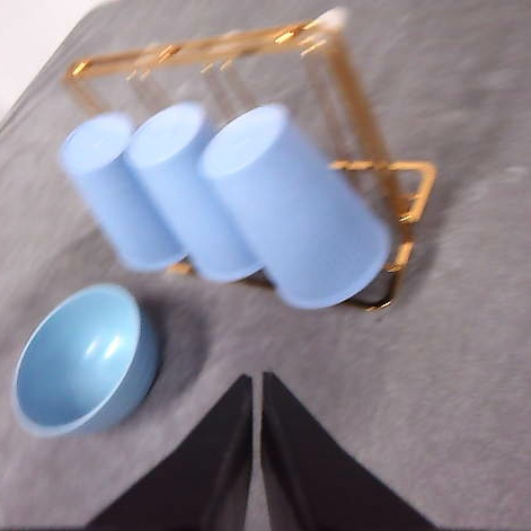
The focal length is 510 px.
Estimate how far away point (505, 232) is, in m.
0.34
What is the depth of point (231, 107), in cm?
56.4
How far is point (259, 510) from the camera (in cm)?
31.6
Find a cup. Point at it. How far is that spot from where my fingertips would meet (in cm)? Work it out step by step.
Where the fingertips would meet: pixel (258, 391), depth ≈ 12.3 cm
Cup: pixel (321, 245), depth ≈ 28.8 cm
Ahead = object depth − fingertip depth = 28.8 − 12.3 = 16.5 cm
Right of the fingertips ≈ 3.7 cm
Down from the fingertips ≈ -4.3 cm
Total distance = √(ahead² + right² + down²) = √(16.5² + 3.7² + (-4.3)²) = 17.4 cm
